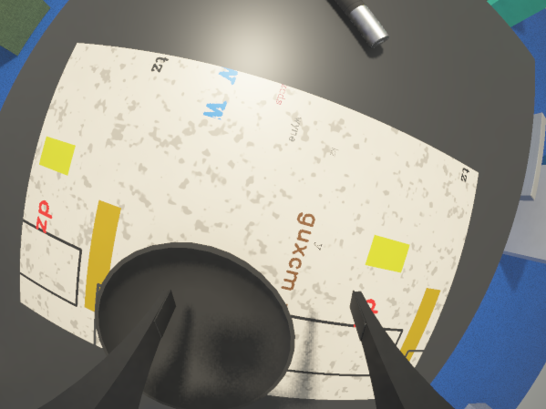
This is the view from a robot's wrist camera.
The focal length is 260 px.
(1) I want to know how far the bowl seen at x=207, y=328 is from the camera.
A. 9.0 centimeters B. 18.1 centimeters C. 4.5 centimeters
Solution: B. 18.1 centimeters
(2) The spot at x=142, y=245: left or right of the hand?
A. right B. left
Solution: B. left
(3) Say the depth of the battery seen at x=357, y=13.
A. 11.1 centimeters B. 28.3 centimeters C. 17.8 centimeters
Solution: C. 17.8 centimeters
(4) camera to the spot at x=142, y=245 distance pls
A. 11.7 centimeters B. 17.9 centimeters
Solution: B. 17.9 centimeters
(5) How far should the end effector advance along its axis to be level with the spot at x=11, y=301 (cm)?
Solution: 1.1 centimeters
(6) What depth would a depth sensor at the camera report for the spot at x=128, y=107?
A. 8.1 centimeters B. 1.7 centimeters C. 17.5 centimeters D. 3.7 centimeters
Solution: C. 17.5 centimeters
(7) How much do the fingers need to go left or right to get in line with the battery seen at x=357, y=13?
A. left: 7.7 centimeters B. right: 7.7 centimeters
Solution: B. right: 7.7 centimeters
